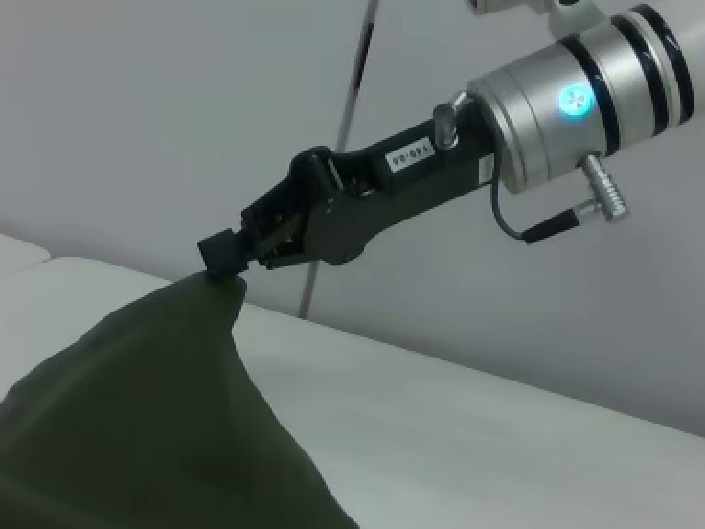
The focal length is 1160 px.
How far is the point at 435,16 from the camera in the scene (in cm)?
76.9

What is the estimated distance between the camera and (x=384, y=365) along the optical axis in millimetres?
750

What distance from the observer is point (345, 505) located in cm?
53.1

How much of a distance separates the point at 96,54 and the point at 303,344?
0.263 m

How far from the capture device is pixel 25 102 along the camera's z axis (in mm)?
847

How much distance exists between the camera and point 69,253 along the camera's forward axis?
854 millimetres

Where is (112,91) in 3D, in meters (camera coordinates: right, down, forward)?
(-0.172, -0.125, 0.830)

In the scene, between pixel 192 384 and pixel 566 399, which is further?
pixel 566 399

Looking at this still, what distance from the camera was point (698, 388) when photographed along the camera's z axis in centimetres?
77.4

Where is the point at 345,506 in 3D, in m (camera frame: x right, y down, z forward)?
(-0.003, 0.111, 0.531)

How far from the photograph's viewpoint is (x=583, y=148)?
509 mm

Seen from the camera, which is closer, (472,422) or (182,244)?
(472,422)

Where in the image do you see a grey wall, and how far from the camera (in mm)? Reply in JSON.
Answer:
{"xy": [20, 20], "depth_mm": 836}

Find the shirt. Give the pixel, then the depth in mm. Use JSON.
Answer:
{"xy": [115, 497], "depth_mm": 460}

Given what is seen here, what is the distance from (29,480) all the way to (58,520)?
1.29 inches

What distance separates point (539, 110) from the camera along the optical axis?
50.2 cm

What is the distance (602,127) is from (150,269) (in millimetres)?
424

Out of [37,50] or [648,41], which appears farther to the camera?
[37,50]

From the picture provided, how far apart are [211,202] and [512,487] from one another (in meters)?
0.330
